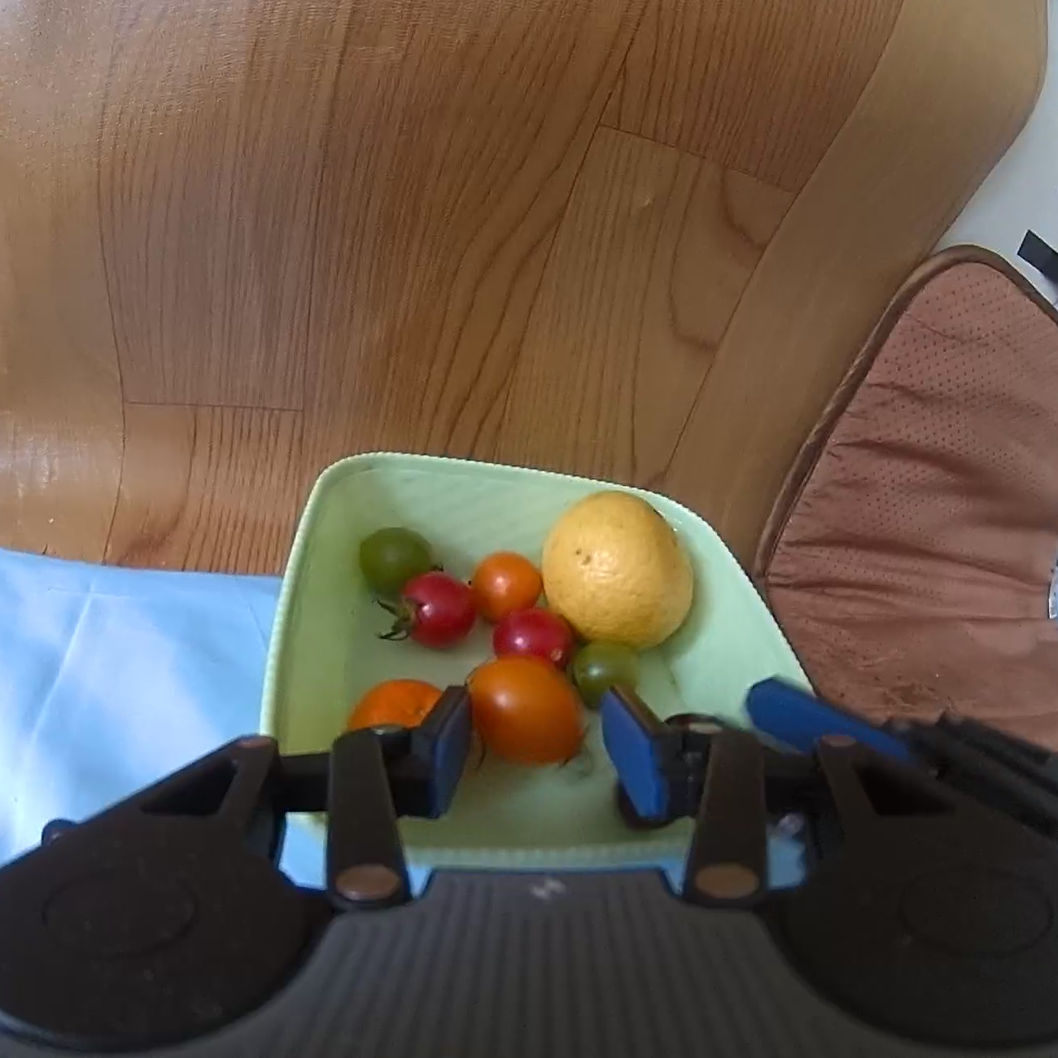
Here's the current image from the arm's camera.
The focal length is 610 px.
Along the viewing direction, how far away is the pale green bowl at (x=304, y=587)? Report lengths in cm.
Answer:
approx. 18.1 centimeters
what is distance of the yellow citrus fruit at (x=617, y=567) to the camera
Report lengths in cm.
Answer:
approx. 22.3 centimeters
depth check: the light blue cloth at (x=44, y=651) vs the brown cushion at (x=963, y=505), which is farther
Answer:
the brown cushion
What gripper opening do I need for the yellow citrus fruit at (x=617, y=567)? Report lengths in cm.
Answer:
approx. 6.6 centimeters
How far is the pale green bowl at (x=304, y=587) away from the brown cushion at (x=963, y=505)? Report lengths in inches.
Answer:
approx. 15.3 inches
